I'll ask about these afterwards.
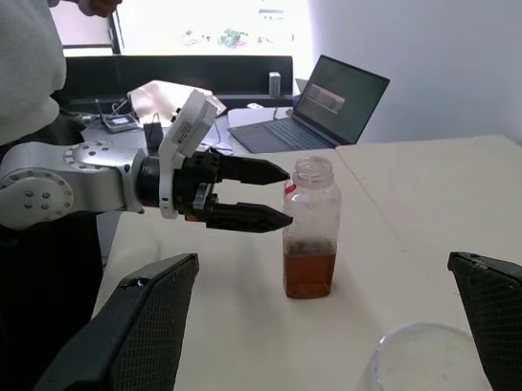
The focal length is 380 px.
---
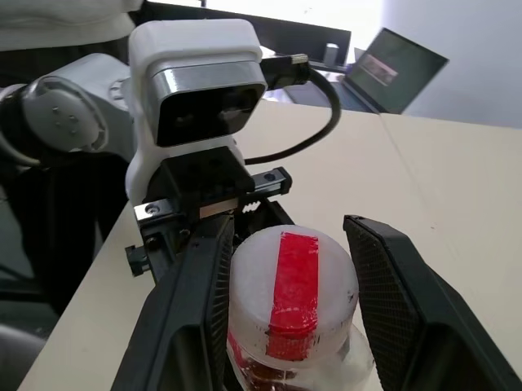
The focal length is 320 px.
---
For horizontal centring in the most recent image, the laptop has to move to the left.
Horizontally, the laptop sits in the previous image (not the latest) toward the right.
